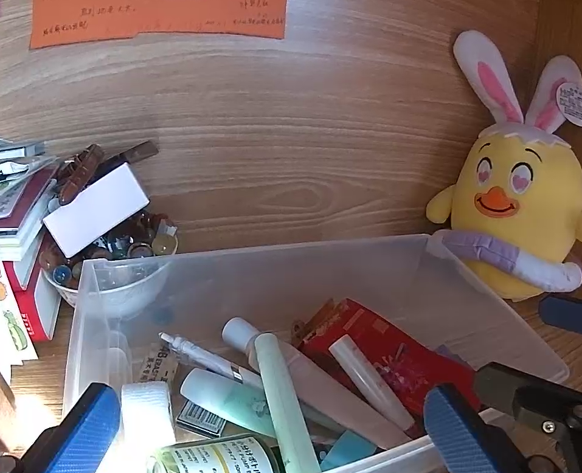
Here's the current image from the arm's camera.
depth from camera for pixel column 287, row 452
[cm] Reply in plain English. 15.0cm, roughly.
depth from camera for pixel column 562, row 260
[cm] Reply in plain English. 29.1cm, roughly.
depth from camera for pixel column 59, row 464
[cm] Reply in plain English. 6.1cm, roughly.
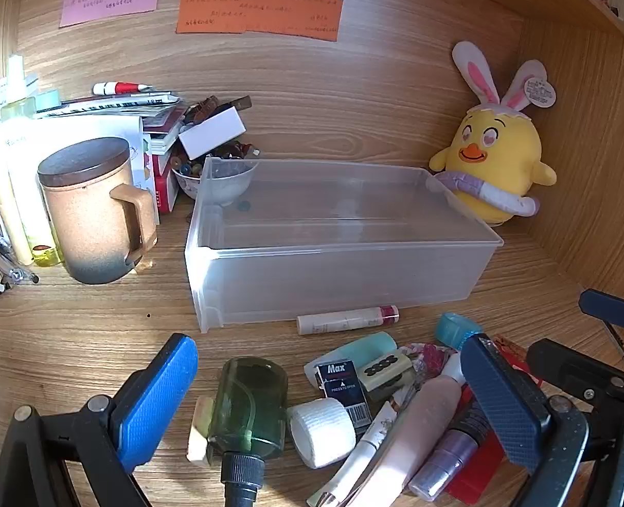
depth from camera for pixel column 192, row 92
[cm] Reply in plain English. 35.4cm, roughly.
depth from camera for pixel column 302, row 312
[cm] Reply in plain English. 24.4cm, roughly.
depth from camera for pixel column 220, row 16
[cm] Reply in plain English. 30.0cm, roughly.
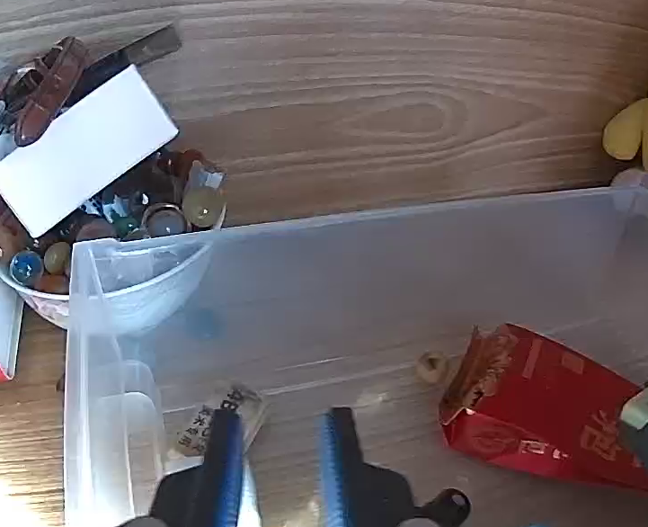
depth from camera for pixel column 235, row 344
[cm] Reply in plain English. 22.1cm, roughly.
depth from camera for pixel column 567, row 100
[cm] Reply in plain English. 34.2cm, roughly.
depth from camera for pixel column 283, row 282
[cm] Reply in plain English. 20.7cm, roughly.
